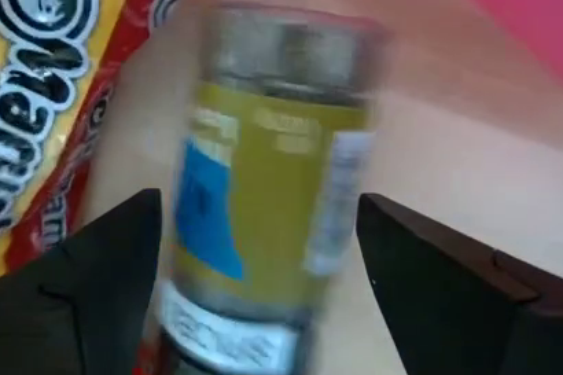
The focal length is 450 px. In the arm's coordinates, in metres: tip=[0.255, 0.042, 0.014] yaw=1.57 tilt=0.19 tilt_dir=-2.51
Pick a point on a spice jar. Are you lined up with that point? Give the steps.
Spice jar: pixel (271, 182)
Where the gripper would land: (262, 209)
Offset right in the image ≈ 0.002 m
Offset up in the image ≈ 0.010 m
Image right, in the arm's axes = (cos(yaw), sin(yaw)) = (cos(1.57), sin(1.57)) = (0.001, 1.000)
Image up, in the arm's axes = (-sin(yaw), cos(yaw)) = (-1.000, 0.001)
Move = offset right * image right + offset up * image up = 0.002 * (0.001, 1.000) + 0.010 * (-1.000, 0.001) = (-0.010, 0.002) m
New position = tip + move = (0.255, 0.042) + (-0.010, 0.002) = (0.245, 0.044) m
Distance to move = sqrt((-0.010)^2 + 0.002^2) = 0.010 m
Lined up (within 0.02 m)? 0.010 < 0.02, so yes
